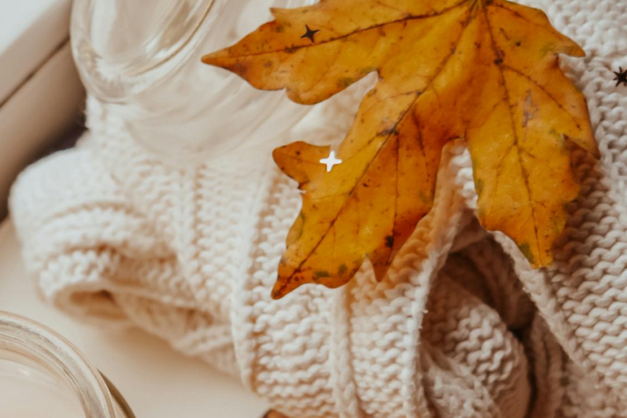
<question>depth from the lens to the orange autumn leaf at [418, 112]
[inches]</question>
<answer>15.2 inches</answer>
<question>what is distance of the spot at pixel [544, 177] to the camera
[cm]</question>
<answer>37.7 centimetres</answer>
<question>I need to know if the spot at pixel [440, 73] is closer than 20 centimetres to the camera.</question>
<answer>Nope</answer>
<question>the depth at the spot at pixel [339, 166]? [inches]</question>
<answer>15.3 inches</answer>
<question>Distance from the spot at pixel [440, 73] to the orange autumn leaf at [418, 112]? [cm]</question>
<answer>1.0 centimetres</answer>
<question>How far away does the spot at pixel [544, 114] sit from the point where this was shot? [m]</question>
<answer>0.379 metres</answer>
